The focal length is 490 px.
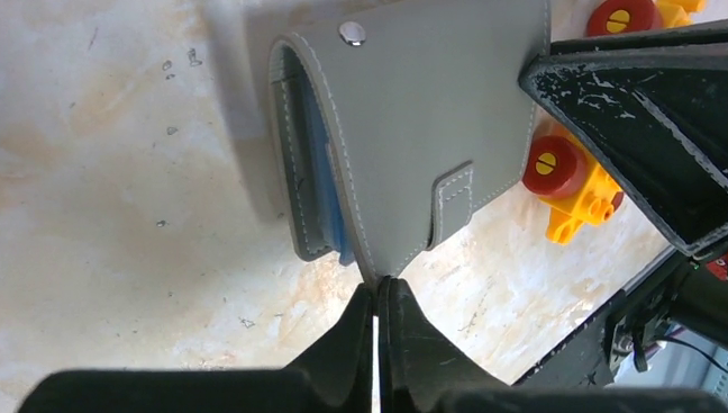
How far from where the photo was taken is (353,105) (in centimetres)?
12.1

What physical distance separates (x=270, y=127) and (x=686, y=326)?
0.41m

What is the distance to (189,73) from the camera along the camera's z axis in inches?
4.88

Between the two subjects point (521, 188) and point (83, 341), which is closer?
point (83, 341)

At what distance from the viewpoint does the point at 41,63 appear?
106 millimetres

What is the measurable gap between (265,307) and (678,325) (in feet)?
1.43

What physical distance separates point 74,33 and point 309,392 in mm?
106

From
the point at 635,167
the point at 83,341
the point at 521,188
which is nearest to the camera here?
the point at 83,341

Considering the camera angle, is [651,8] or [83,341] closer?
[83,341]

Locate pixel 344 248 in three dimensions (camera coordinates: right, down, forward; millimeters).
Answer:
(-6, 13, 151)

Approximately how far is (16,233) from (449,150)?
0.387 ft

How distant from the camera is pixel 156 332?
147 mm

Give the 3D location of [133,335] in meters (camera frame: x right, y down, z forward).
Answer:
(-0.068, 0.038, 0.144)

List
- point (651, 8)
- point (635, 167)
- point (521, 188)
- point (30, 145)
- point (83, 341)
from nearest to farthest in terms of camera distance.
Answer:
1. point (30, 145)
2. point (83, 341)
3. point (635, 167)
4. point (651, 8)
5. point (521, 188)

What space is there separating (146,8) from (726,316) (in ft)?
1.44

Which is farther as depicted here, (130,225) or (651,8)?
(651,8)

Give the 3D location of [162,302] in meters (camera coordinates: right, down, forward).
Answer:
(-0.060, 0.028, 0.145)

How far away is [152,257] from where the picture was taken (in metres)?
0.14

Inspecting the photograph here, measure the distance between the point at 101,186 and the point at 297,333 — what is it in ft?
0.29

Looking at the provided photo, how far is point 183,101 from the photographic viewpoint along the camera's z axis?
0.13 meters

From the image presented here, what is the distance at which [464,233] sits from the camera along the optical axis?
0.713 feet

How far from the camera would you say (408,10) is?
13.1 cm

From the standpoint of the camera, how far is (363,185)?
0.13 meters
